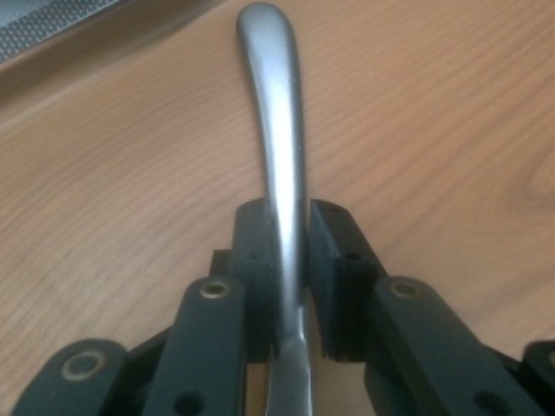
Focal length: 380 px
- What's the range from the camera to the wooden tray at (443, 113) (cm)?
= 13.2
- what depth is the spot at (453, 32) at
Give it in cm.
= 14.0
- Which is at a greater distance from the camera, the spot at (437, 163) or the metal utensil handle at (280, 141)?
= spot at (437, 163)
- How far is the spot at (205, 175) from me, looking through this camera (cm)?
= 11.7
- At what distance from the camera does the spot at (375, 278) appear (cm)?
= 7.6
